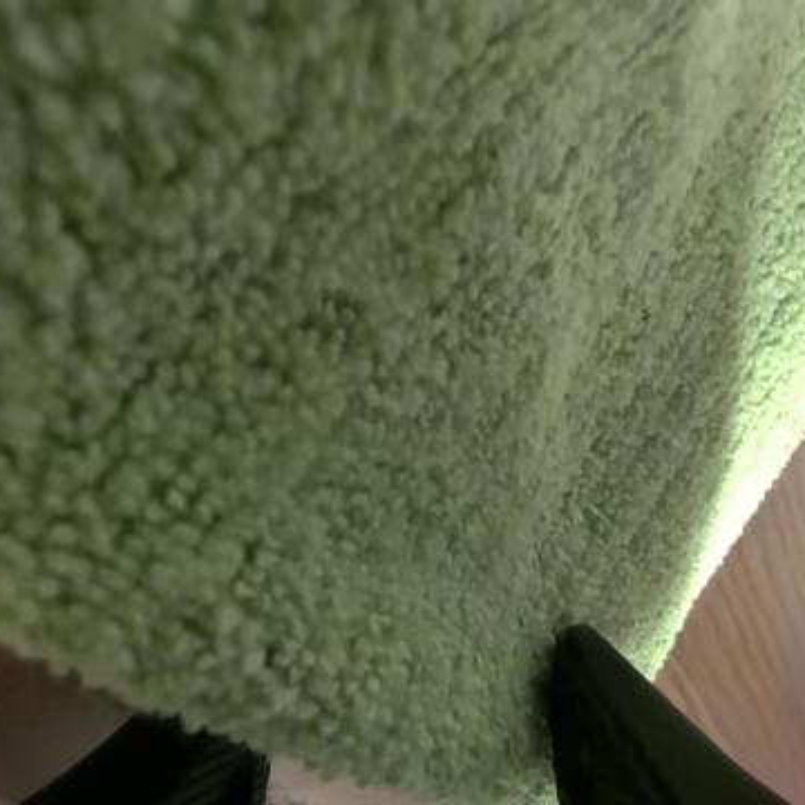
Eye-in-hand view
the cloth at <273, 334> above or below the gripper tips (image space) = above
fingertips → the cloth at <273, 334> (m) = 0.049
